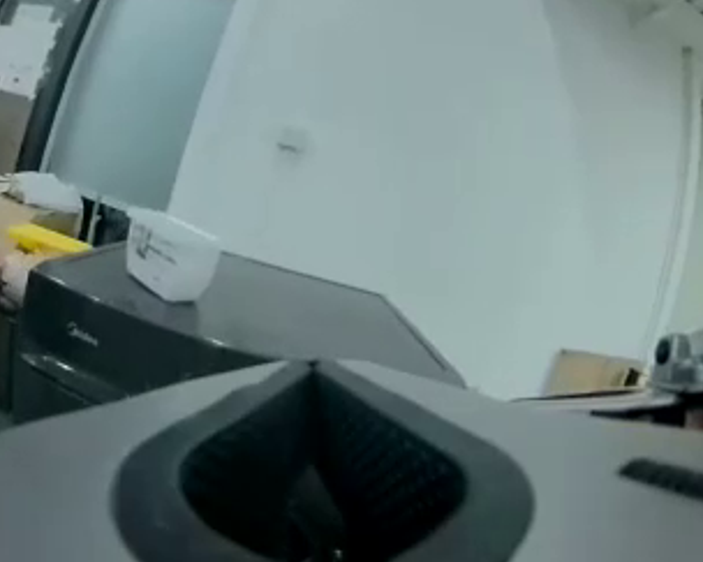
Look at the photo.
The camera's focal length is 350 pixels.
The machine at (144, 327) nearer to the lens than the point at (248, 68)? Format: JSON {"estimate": true}
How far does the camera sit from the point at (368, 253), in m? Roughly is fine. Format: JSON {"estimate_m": 1.28}
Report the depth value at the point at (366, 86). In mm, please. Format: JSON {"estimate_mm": 1145}
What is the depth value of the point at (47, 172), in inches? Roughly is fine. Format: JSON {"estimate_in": 53}
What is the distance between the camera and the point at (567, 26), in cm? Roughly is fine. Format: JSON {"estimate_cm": 119}
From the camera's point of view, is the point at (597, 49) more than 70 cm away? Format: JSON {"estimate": true}
